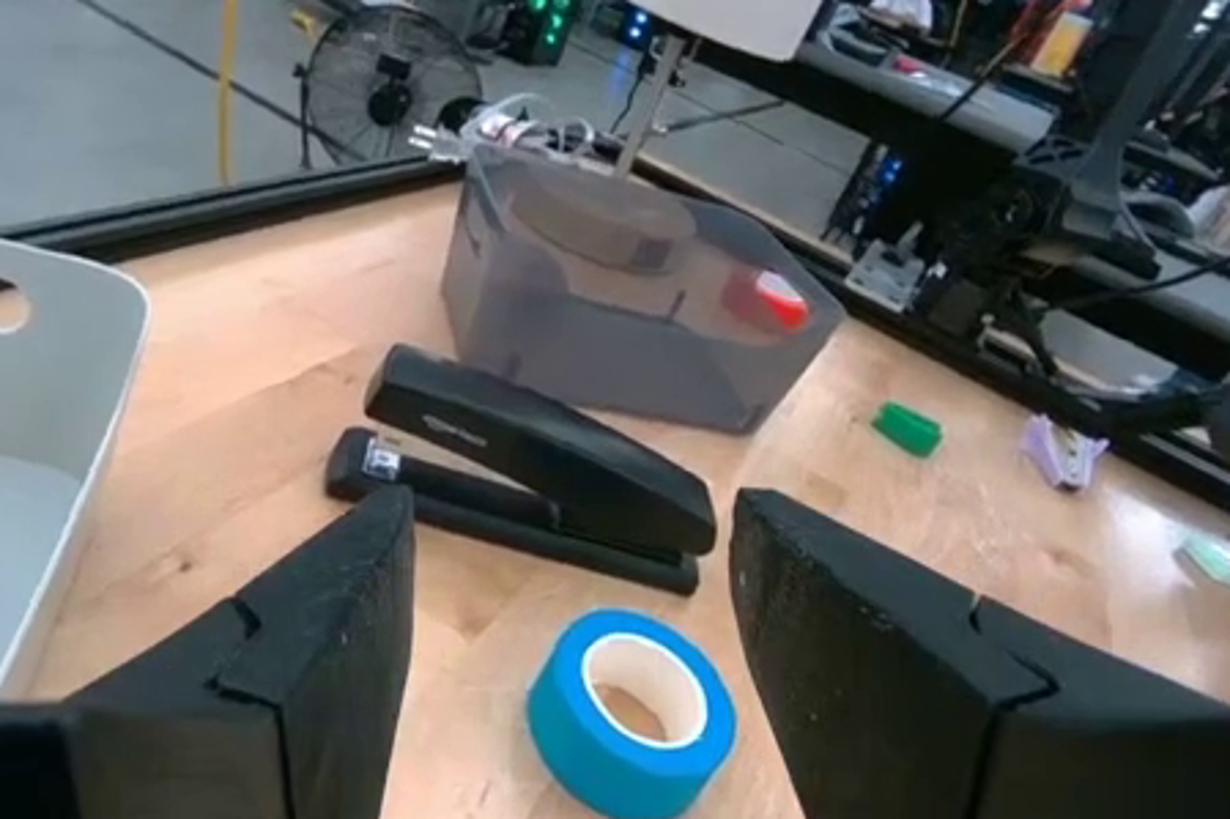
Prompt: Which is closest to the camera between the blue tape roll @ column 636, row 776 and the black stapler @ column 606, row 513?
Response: The blue tape roll.

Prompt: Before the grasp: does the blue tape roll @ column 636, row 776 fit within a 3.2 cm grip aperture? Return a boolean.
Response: False

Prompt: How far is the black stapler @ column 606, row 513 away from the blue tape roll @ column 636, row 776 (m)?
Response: 0.110 m.

